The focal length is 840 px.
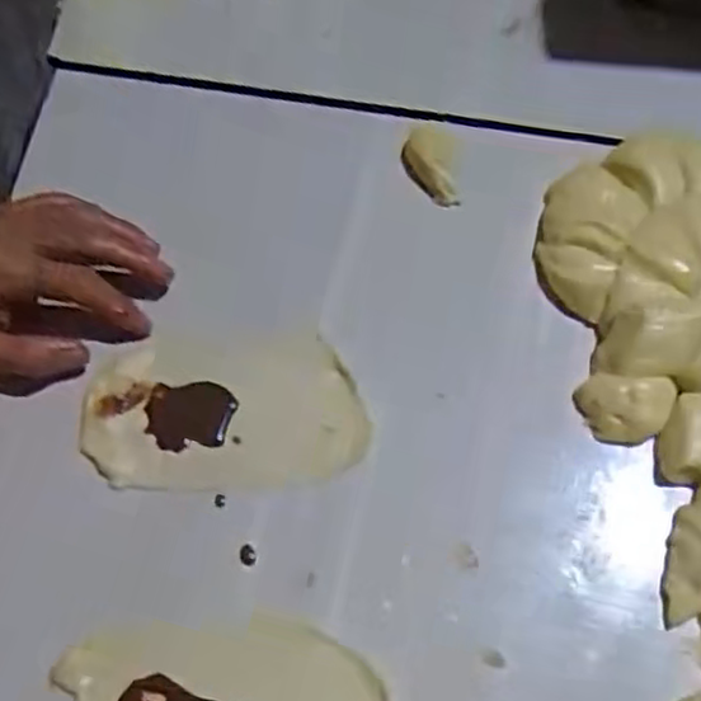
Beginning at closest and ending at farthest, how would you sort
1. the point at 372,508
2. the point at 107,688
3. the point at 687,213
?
1. the point at 107,688
2. the point at 372,508
3. the point at 687,213

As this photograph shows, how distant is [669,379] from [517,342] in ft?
0.497

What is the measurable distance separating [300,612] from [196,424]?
117 millimetres

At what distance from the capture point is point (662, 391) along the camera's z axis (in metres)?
0.453

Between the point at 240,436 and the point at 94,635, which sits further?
the point at 240,436

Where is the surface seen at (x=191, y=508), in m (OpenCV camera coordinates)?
(-0.084, 0.084, 0.442)

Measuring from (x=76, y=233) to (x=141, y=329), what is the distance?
0.062m

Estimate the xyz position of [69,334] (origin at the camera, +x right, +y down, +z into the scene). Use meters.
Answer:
(-0.152, -0.008, 0.463)

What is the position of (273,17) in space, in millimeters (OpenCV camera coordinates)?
(-66, -289, 751)

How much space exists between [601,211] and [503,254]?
0.249 feet

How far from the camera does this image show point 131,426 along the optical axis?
45.7cm

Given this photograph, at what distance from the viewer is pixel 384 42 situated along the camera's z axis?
737 mm

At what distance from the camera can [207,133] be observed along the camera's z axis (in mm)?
577

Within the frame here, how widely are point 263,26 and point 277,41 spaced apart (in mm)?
17

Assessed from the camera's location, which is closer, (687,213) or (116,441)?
(116,441)

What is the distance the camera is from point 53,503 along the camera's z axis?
0.437 metres

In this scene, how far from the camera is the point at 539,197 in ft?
1.721

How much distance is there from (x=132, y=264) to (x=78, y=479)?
0.123 m

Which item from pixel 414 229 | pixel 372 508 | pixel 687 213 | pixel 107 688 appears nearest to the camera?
pixel 107 688

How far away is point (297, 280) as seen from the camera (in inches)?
25.12

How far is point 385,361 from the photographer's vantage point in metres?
0.647

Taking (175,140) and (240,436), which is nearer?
(240,436)

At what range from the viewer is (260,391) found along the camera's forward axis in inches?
18.37
